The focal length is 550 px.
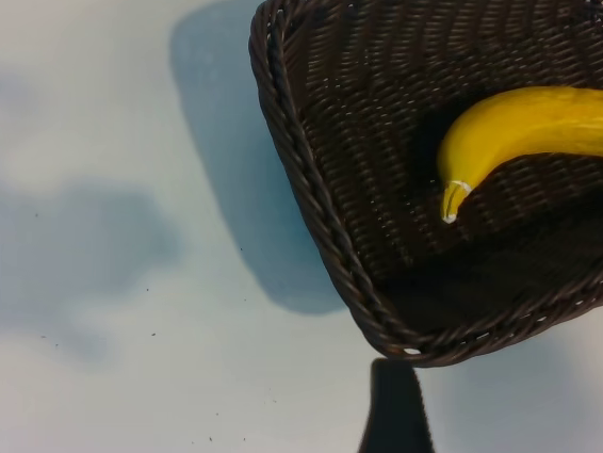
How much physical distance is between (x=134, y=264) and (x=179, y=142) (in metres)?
0.086

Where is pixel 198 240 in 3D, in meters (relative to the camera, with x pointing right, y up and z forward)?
(-0.067, -0.009, 0.357)

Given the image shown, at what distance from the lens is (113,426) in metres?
0.325

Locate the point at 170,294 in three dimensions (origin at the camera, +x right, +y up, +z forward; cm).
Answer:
(-8.2, -4.3, 34.7)

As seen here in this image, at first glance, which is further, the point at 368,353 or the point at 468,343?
the point at 368,353

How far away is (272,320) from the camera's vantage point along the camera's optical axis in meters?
0.356

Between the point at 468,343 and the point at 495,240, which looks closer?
the point at 468,343

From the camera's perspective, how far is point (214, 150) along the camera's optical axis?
14.65 inches

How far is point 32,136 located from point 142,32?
0.336 feet

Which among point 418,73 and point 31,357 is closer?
point 31,357

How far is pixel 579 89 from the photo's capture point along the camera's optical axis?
38.0 centimetres

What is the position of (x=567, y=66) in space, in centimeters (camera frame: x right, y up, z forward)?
(20.2, 12.2, 42.1)

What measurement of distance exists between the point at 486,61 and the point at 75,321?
334 mm

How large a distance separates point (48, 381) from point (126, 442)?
58 millimetres

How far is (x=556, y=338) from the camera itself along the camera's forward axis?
0.393m

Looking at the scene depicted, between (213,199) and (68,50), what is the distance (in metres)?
0.139

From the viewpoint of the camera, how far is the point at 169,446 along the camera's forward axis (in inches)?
12.96

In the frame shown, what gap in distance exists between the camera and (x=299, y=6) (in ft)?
0.957

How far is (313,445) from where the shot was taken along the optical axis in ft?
1.134

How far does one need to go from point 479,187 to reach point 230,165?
0.174 meters

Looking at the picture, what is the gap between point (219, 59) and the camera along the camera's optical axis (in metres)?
0.387
